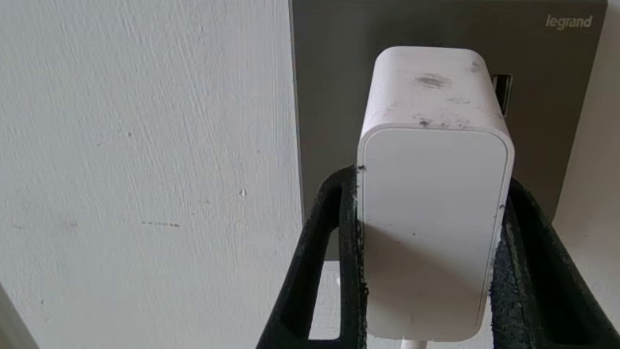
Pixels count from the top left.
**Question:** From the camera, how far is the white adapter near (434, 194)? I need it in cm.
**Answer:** Somewhere near 10.2 cm.

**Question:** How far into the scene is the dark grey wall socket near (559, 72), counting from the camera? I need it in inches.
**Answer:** Looks like 5.8 in.

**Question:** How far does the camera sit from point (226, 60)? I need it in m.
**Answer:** 0.162 m from the camera.

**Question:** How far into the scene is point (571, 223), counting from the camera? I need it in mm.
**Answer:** 183 mm from the camera.

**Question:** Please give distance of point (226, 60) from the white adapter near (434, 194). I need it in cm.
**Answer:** The distance is about 8.7 cm.

